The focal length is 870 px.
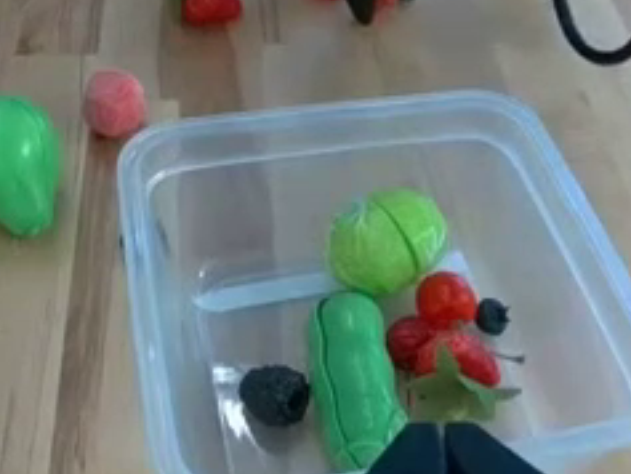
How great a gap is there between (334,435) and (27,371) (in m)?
0.127

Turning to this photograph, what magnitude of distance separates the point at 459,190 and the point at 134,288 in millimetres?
162

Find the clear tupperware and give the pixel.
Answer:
[605,283]

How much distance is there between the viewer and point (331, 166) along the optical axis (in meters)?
0.374

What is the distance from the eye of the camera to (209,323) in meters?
0.365

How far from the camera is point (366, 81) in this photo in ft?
1.589

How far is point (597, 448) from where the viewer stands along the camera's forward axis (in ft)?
0.891

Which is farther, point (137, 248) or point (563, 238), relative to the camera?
point (563, 238)

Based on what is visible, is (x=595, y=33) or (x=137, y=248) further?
(x=595, y=33)

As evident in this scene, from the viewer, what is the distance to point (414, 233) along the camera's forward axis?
0.357 metres

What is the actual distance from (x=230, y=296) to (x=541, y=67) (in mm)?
242

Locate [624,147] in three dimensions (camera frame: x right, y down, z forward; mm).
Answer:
(165, -47, 456)

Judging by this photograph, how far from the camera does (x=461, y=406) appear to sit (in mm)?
329

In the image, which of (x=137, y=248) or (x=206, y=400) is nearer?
(x=137, y=248)

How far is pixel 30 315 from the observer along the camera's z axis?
366mm

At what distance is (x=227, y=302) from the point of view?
372 mm

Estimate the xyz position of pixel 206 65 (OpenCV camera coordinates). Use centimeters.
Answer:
(-5.8, -9.2, 48.6)

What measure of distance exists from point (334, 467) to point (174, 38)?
28.2 centimetres
